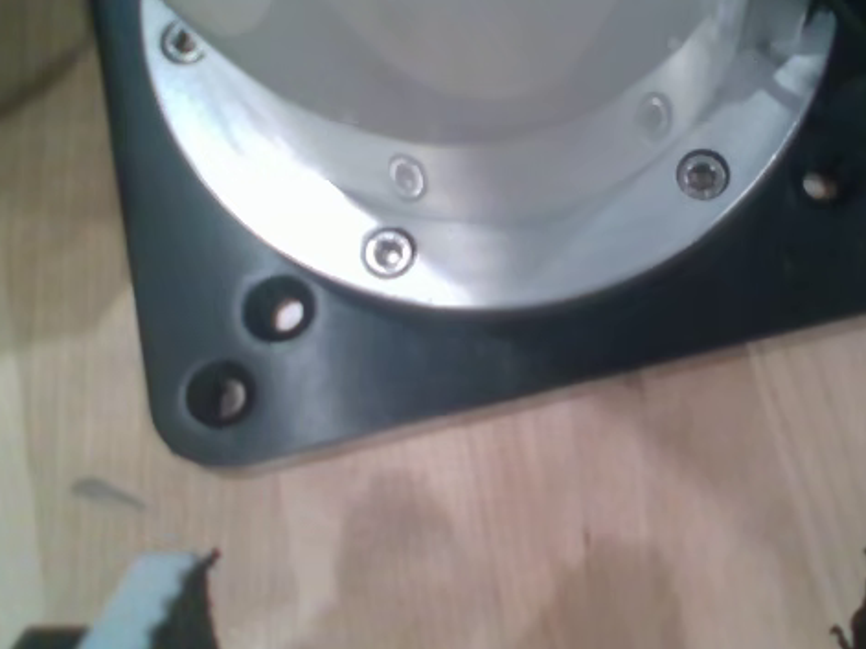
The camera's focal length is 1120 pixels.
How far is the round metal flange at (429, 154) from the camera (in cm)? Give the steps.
Physical span ~ 10.0 cm
Endpoints: (178, 144), (768, 168)
Apparent span = sqrt((768 - 178)**2 + (168 - 144)**2) = 590 px
Distance = focal length * physical span / apparent span = 1120 * 10.0 / 590 = 19.0 cm
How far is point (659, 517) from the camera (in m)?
0.190
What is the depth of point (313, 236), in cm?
18.7
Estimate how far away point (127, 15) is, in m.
0.212
